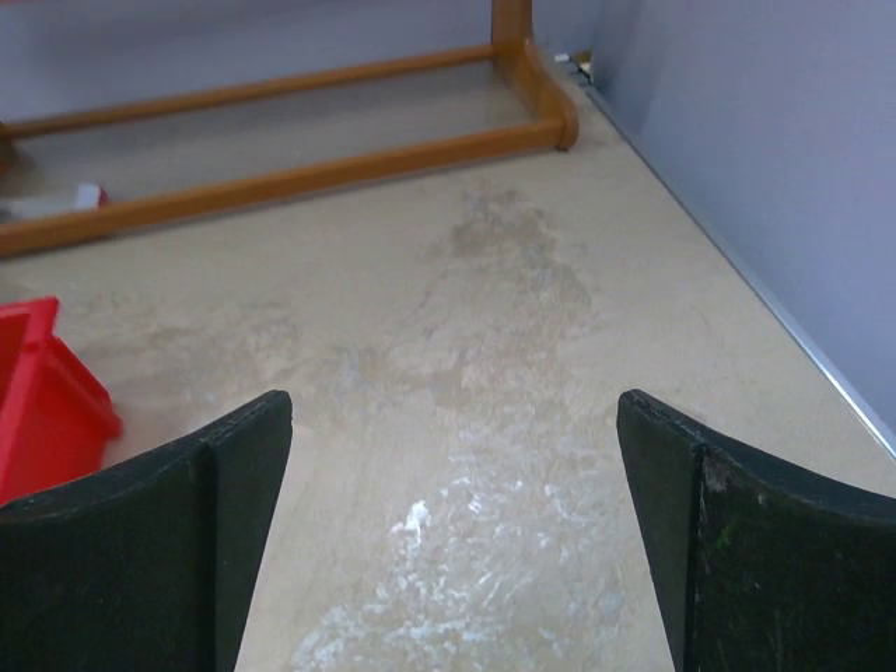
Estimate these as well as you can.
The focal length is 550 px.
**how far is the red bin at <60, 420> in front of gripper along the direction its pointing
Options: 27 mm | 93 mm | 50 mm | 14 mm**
50 mm

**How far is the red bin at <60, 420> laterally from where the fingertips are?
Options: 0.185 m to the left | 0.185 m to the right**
0.185 m to the left

